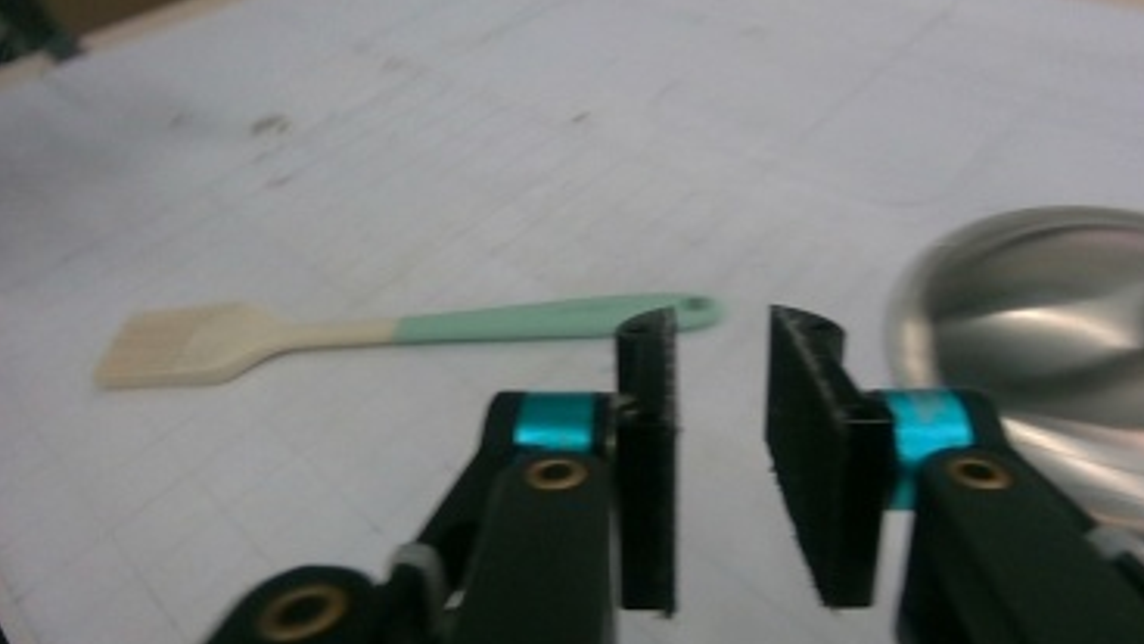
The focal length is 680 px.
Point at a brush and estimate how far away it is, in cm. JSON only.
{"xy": [396, 331], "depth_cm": 22.7}
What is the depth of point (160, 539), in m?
0.18
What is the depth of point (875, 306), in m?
0.22
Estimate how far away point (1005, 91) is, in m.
0.31
